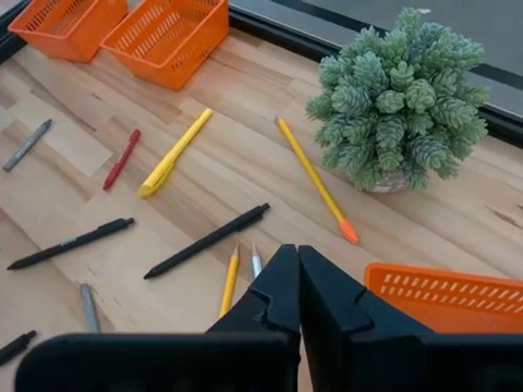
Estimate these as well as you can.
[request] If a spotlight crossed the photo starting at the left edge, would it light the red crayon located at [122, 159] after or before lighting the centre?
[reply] before
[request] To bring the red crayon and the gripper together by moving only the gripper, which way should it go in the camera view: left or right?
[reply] left
